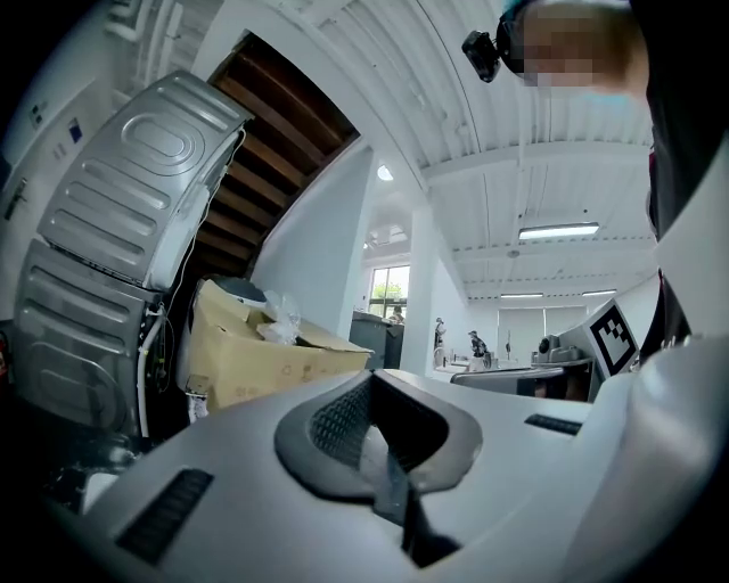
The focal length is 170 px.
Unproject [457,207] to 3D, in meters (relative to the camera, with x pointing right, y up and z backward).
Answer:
(1.286, 1.141, -2.125)

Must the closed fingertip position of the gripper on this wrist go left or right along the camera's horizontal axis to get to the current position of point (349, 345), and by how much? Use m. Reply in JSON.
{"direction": "left", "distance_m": 0.075}

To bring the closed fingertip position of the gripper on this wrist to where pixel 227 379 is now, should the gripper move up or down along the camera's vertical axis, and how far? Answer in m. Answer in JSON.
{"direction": "down", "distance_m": 0.153}

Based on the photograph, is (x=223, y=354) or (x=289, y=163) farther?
(x=289, y=163)

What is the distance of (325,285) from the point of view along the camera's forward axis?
3.483 ft

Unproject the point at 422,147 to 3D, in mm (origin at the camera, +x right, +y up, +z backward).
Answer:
(570, 1437, -1411)

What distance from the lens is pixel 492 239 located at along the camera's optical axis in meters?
2.579

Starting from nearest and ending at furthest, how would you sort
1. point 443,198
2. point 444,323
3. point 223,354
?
1. point 223,354
2. point 443,198
3. point 444,323

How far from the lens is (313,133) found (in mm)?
1162

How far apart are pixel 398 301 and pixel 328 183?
2.497m

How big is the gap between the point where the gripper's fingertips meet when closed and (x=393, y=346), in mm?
1716

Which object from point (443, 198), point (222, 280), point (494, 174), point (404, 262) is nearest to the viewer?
point (222, 280)

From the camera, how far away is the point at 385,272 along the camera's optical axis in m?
3.710

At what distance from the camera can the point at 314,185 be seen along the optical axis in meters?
1.760

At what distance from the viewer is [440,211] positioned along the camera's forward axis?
2.181m

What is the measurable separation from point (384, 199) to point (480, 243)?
1918 mm

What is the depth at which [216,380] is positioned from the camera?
0.284 m

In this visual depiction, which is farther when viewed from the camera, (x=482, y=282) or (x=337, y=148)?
(x=482, y=282)

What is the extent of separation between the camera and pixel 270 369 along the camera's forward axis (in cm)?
37.5

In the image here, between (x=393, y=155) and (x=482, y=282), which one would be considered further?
(x=482, y=282)

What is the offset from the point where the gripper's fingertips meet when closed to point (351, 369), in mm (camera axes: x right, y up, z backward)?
(-61, -244, -486)

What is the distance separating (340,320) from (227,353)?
2.046 feet

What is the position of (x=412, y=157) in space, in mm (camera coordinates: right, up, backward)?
(454, 1267, -1395)

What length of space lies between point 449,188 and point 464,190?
192 millimetres

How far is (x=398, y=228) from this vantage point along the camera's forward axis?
2.981 metres

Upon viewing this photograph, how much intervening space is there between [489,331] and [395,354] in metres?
4.707

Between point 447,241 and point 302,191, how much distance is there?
2445 millimetres
